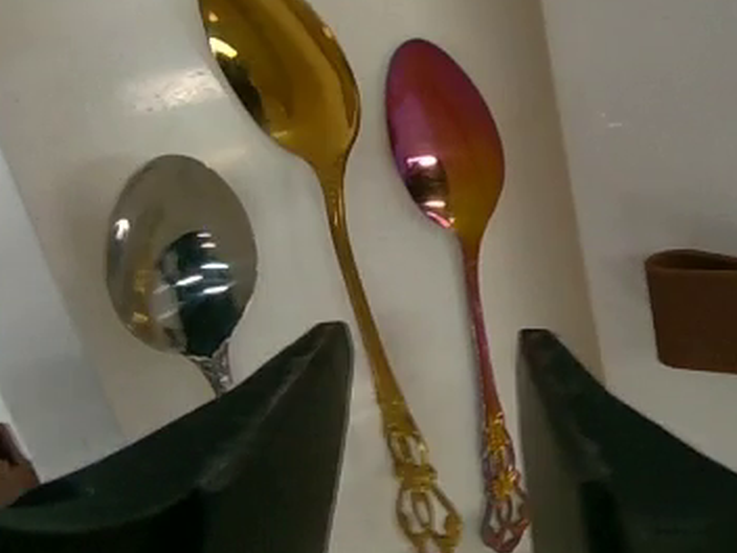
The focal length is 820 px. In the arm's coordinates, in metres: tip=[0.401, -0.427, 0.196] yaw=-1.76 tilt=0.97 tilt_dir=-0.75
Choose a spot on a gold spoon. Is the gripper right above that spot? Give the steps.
Gold spoon: pixel (283, 59)
Spot straight below the gripper: (244, 285)
Gap right in the image ~ 0.006 m
Gap up in the image ~ 0.058 m
Image right, in the arm's axes = (cos(yaw), sin(yaw)) = (cos(-1.76), sin(-1.76)) = (-0.188, -0.982)
Image up, in the arm's axes = (-sin(yaw), cos(yaw)) = (0.982, -0.188)
Move = gap right * image right + gap up * image up = 0.006 * (-0.188, -0.982) + 0.058 * (0.982, -0.188) = (0.056, -0.017) m
Target = tip + move = (0.401, -0.427) + (0.056, -0.017) = (0.457, -0.444) m
Length of the move = sqrt(0.056**2 + (-0.017)**2) = 0.059 m
Lined up (within 0.02 m)? 0.059 >= 0.02, so no
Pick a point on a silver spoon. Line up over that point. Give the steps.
Silver spoon: pixel (181, 258)
Spot straight below the gripper: (244, 285)
Gap right in the image ~ -0.026 m
Gap up in the image ~ 0.012 m
Image right, in the arm's axes = (cos(yaw), sin(yaw)) = (cos(-1.76), sin(-1.76)) = (-0.188, -0.982)
Image up, in the arm's axes = (-sin(yaw), cos(yaw)) = (0.982, -0.188)
Move = gap right * image right + gap up * image up = -0.026 * (-0.188, -0.982) + 0.012 * (0.982, -0.188) = (0.017, 0.023) m
Target = tip + move = (0.401, -0.427) + (0.017, 0.023) = (0.418, -0.404) m
Length of the move = sqrt(0.017**2 + 0.023**2) = 0.029 m
Lined up before the move (within 0.02 m)? 0.029 >= 0.02, so no
